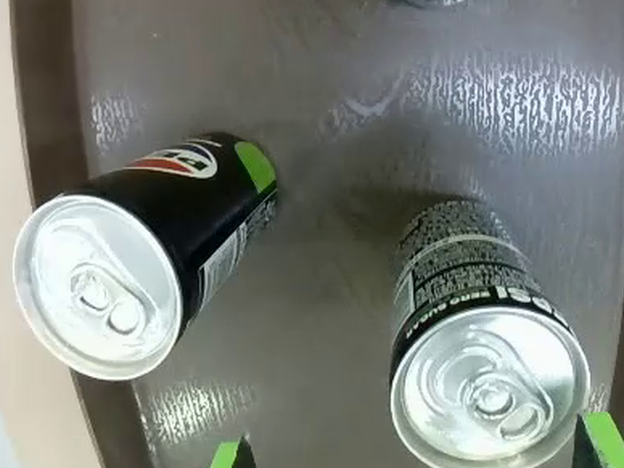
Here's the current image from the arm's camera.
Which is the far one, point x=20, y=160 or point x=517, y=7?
point x=20, y=160
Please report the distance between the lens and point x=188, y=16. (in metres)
0.237 metres
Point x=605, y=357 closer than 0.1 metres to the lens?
no
